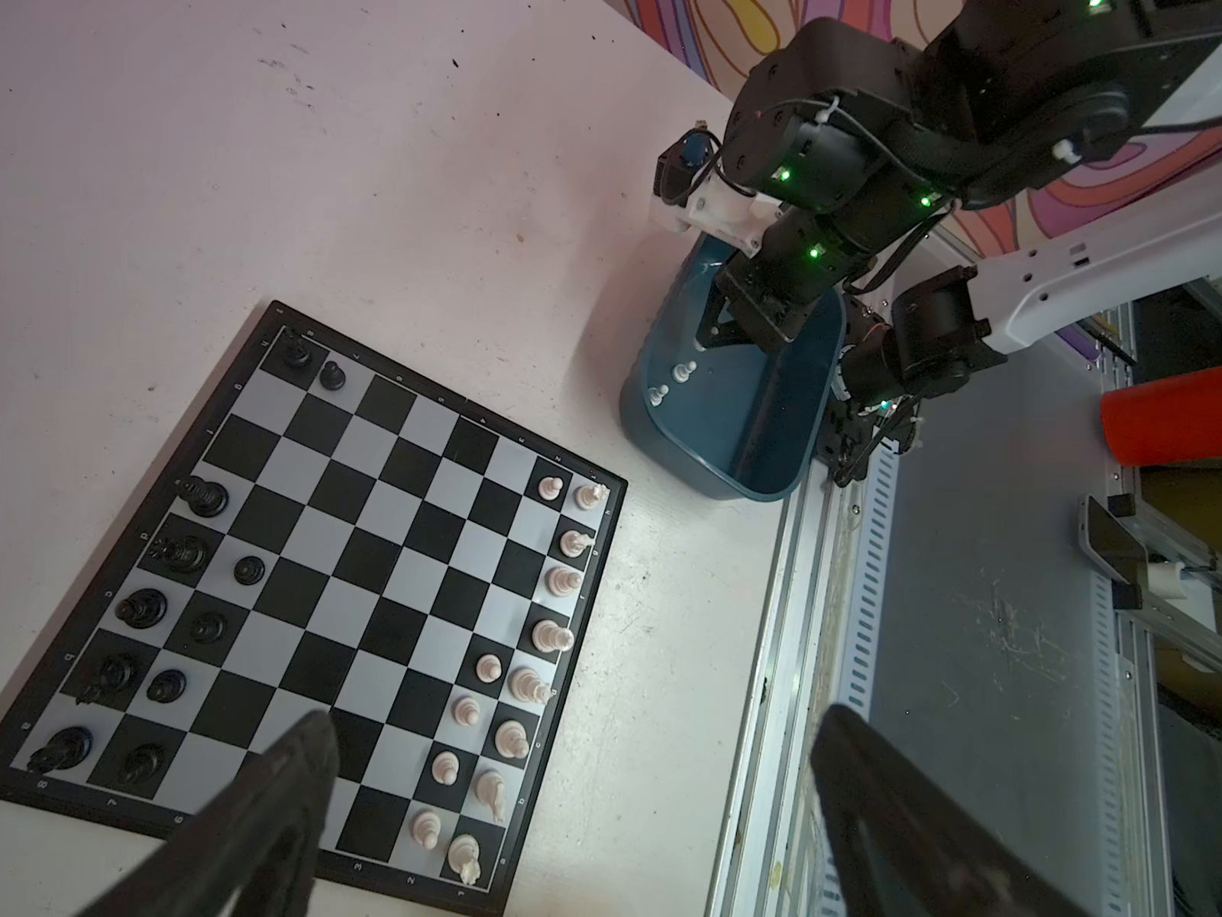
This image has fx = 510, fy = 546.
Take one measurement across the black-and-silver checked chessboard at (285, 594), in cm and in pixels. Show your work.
True size ≈ 28.3 cm
Edges: (116, 544), (570, 679)
Size in the image = √((570 - 116)² + (679 - 544)²) = 474 px
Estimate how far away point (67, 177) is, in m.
0.33
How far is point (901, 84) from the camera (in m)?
0.24
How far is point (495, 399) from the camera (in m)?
0.41
